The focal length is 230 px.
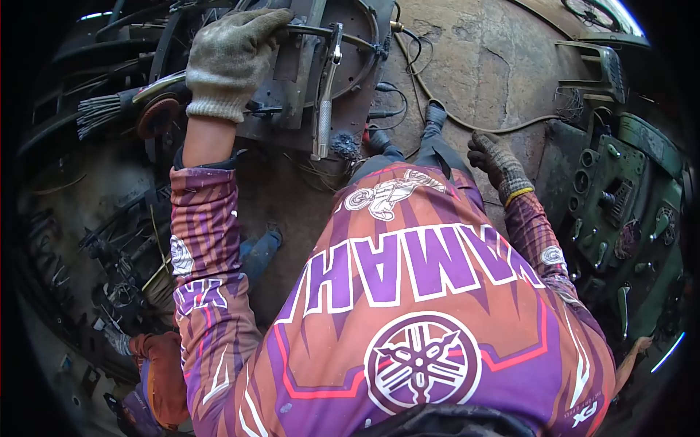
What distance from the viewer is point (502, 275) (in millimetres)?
171

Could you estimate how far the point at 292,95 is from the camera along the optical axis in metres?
0.278

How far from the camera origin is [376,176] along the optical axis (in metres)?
0.311

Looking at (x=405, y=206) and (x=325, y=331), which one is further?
(x=405, y=206)

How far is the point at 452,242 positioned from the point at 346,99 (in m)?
0.262

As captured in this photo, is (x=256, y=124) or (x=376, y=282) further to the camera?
(x=256, y=124)

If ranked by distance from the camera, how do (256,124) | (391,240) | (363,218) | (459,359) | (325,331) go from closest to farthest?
(459,359)
(325,331)
(391,240)
(363,218)
(256,124)

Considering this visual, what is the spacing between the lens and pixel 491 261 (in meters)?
0.184

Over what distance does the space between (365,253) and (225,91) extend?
0.219 meters

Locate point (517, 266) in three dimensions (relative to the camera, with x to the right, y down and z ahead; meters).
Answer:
(0.172, 0.043, 0.190)

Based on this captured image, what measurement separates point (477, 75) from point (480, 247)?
1.186m

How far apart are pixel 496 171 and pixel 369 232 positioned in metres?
0.308

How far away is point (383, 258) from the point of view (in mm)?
219

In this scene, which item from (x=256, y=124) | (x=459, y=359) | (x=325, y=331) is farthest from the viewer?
(x=256, y=124)

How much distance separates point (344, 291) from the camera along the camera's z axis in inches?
7.79

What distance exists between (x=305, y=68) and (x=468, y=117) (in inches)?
42.19

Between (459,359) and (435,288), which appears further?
(435,288)

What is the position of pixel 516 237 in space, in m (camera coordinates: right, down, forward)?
(0.289, 0.022, 0.326)

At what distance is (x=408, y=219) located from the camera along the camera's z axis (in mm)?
235

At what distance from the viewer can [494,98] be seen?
911 mm

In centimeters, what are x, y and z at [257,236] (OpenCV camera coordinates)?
(-67.5, 7.9, 144.9)

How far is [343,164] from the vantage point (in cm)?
126.8

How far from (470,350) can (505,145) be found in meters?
0.415
